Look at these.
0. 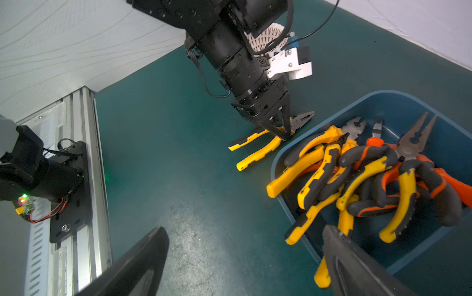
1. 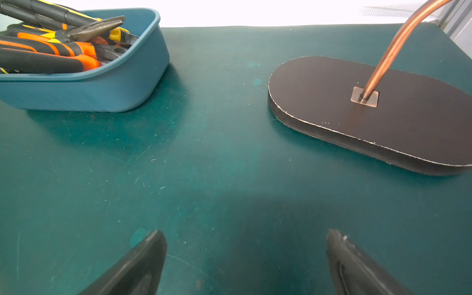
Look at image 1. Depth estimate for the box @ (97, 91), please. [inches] approximately 8.3 inches
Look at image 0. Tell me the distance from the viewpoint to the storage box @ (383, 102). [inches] approximately 10.2 inches
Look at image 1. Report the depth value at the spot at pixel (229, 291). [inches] approximately 5.0 inches
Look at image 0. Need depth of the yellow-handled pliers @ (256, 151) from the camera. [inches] approximately 12.7 inches
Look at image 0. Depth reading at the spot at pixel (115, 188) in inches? approximately 13.2 inches
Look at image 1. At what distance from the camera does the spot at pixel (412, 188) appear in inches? approximately 6.0 inches
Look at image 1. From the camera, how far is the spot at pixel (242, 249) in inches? approximately 5.5 inches
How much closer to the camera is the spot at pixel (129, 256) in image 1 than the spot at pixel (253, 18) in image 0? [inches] 4.1 inches
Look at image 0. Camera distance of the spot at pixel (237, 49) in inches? approximately 8.0 inches
